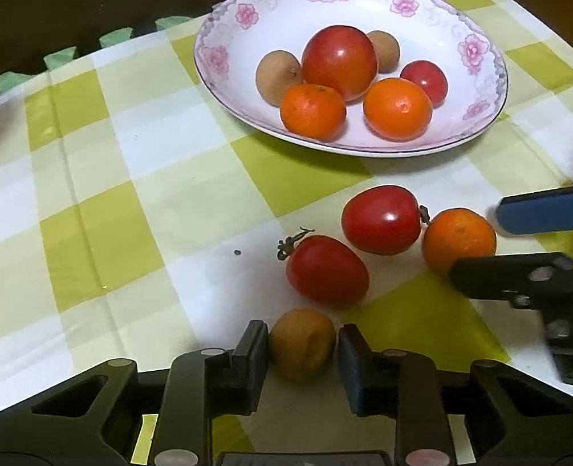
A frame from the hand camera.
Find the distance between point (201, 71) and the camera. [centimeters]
From the viewpoint of this photo, point (201, 71) is 21.0 cm away.

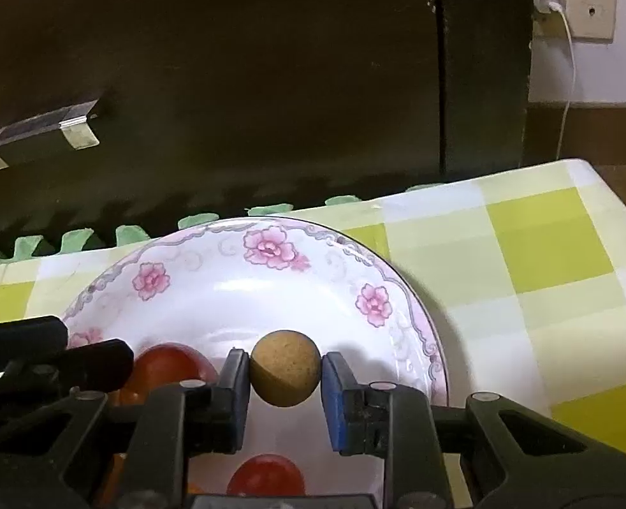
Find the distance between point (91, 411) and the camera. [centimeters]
From the viewpoint of this photo, point (91, 411) is 8.0 cm away.

